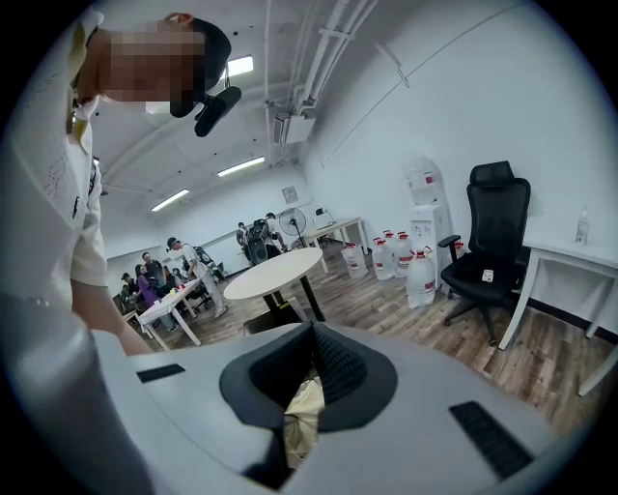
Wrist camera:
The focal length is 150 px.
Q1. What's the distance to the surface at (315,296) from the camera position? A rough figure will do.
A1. 2.2 metres.

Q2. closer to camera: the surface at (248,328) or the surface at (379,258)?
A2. The surface at (248,328).

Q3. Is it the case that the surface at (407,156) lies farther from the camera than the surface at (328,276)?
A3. No.

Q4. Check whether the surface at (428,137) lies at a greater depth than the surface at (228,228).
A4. No.

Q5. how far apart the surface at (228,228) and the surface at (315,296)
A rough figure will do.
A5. 4.6 metres.

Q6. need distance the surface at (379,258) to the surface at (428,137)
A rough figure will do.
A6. 1.6 metres.

